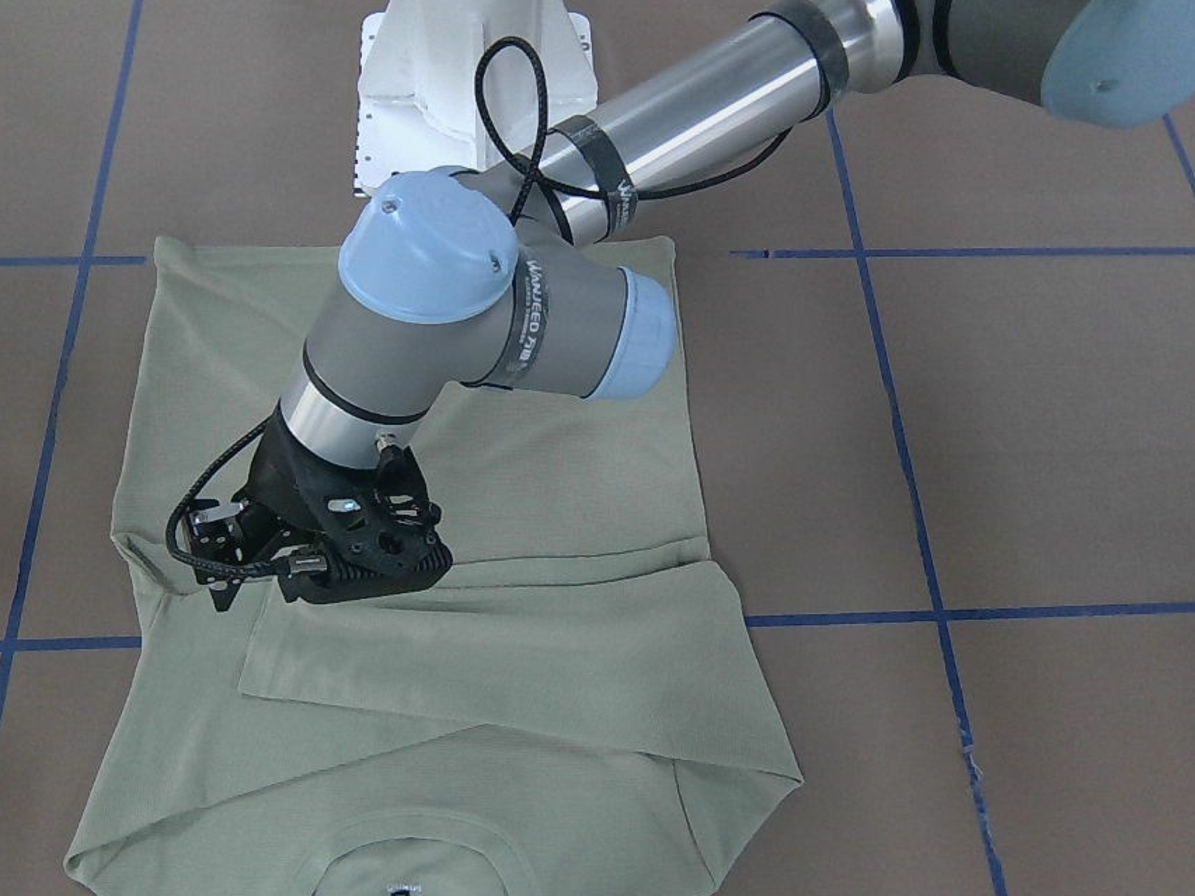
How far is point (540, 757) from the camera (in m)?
0.786
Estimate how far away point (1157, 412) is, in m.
0.963
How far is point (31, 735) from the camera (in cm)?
78.0
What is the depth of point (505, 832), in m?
0.760
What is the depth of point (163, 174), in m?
1.023
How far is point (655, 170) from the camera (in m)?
0.626
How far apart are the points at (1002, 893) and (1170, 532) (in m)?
0.386
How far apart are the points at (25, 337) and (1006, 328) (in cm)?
97.6
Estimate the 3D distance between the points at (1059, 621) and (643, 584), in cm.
37.3
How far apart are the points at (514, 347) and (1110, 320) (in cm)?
80.3
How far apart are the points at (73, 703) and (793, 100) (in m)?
0.716
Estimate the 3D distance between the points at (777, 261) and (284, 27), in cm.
63.5
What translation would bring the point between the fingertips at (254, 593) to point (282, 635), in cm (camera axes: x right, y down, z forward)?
-2.0, 4.9, 14.3
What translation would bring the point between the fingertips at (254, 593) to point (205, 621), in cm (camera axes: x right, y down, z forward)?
-8.5, 3.7, 14.4
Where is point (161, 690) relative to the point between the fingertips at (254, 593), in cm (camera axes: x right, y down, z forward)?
-11.2, 9.0, 11.8
